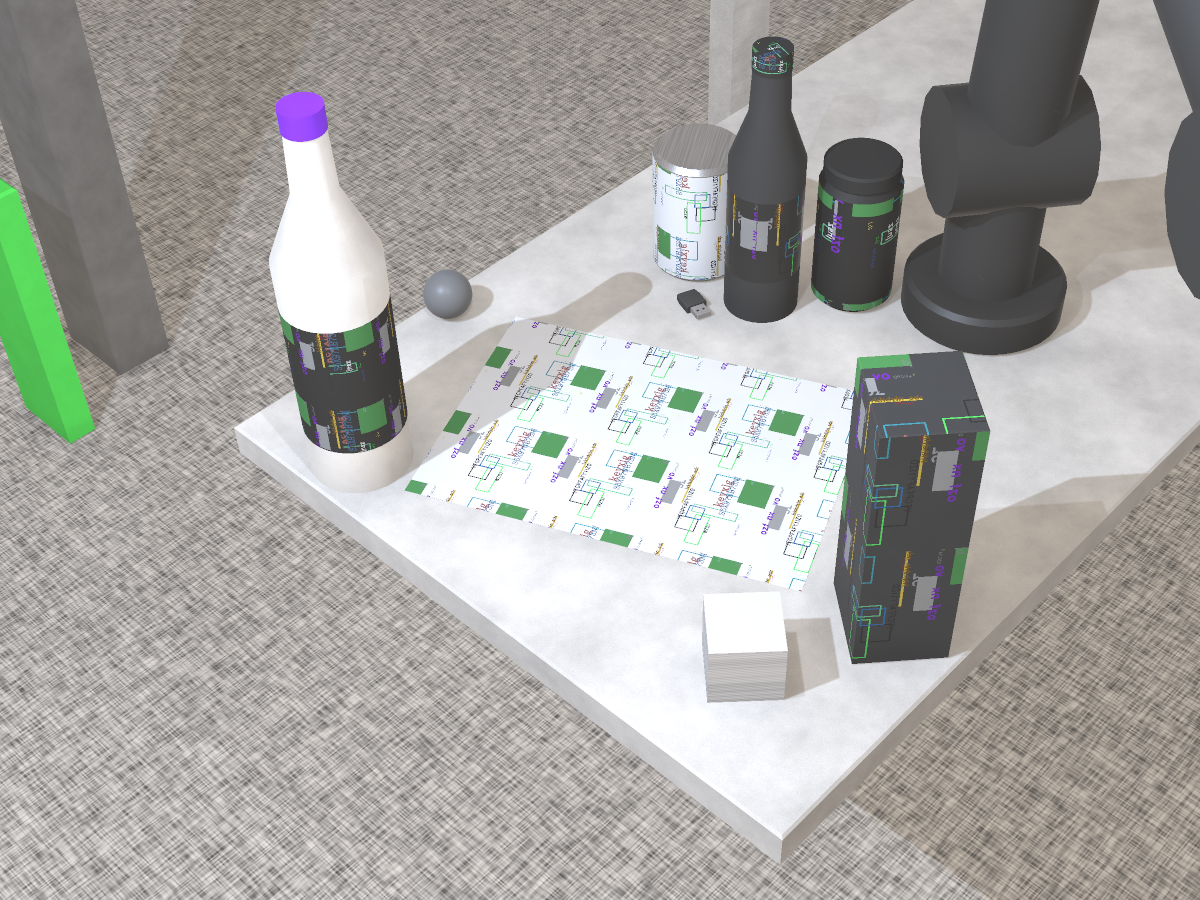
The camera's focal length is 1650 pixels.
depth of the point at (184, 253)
9.1 feet.
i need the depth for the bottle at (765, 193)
4.1 feet.
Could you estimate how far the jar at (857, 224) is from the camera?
4.1 feet.
